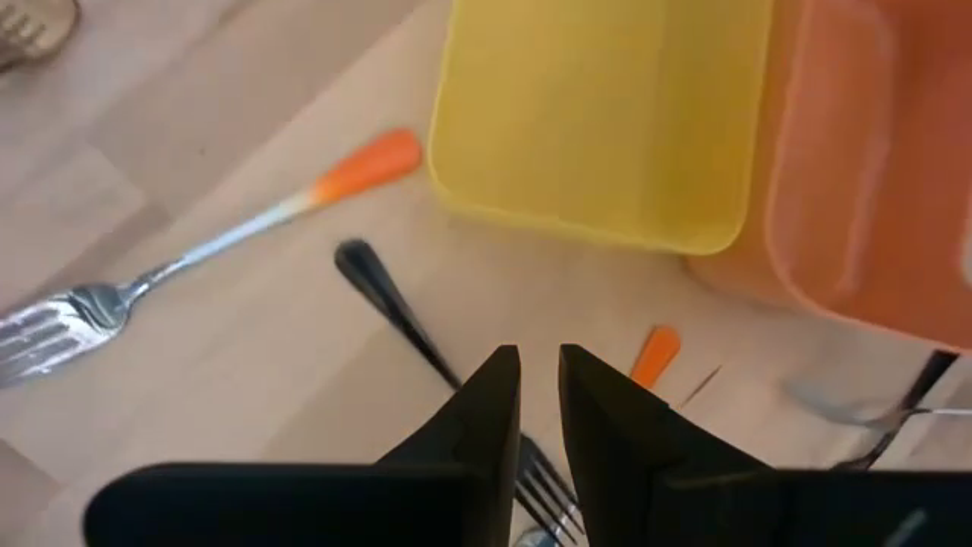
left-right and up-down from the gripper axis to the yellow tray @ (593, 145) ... 41 mm right and 34 mm up
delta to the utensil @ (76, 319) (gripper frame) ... 182 mm left, 29 mm down and 86 mm forward
